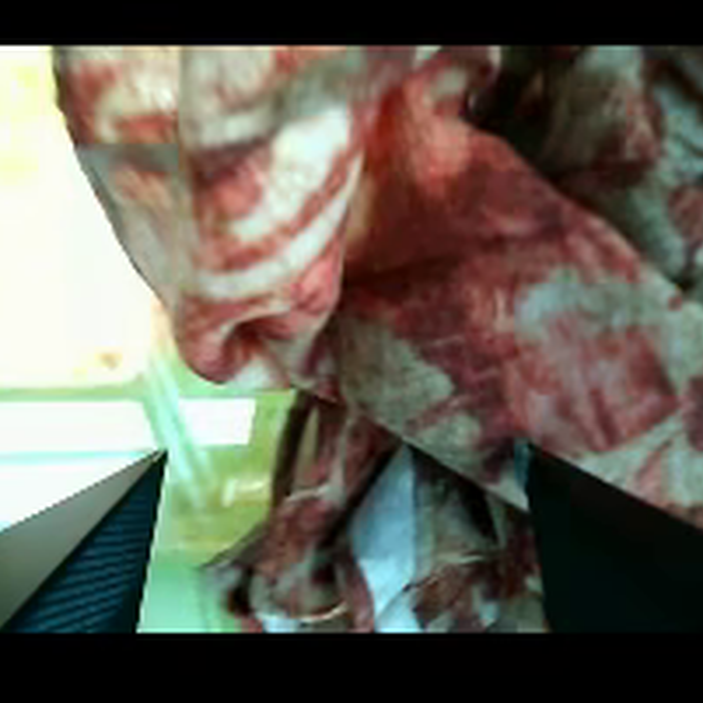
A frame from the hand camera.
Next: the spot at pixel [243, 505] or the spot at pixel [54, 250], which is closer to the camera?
The spot at pixel [54, 250]

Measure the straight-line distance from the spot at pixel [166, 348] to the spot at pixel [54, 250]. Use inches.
1.5 in

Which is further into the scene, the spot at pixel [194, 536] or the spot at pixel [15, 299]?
The spot at pixel [194, 536]

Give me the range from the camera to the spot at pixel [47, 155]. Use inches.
6.8 in

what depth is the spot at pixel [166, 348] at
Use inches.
8.1 in

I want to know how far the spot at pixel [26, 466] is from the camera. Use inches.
8.0 in

